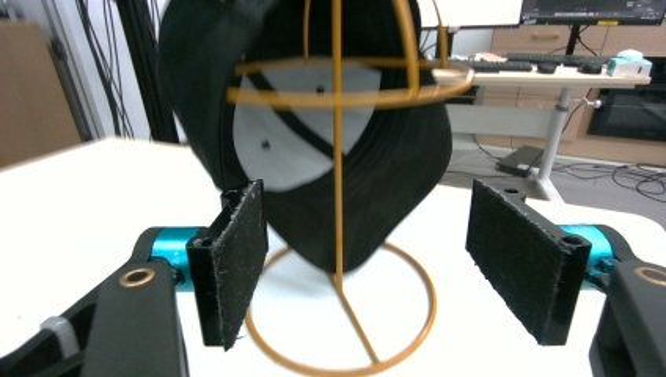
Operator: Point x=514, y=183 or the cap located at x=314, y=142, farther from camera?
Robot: Point x=514, y=183.
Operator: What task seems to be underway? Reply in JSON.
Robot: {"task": "placing a cap on or taking it off a wire stand"}
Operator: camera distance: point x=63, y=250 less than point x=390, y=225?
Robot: No.
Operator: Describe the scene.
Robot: A black cap with a pale grey inside hangs on a gold-coloured wire stand on a white table, between two black gripper pads. Behind it is another desk with keyboards and monitors, and cables lie on the floor.
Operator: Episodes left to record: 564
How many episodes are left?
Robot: There are 564 episodes left to record.
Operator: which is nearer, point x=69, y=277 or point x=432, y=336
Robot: Point x=432, y=336.
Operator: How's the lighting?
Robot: Bright, with a washed-out tabletop.
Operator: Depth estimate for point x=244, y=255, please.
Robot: 8.7 cm.
